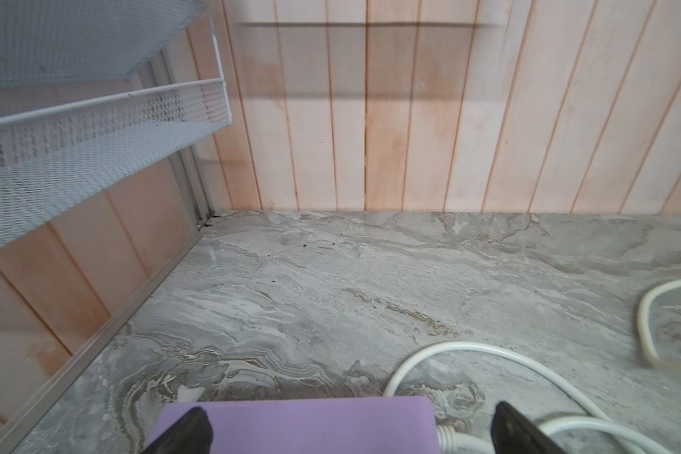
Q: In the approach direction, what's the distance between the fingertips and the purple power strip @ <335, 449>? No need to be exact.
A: 3 cm
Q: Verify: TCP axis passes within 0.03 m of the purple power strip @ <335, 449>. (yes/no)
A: no
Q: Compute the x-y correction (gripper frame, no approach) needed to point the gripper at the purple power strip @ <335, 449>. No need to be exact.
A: 1 cm to the left; 6 cm down
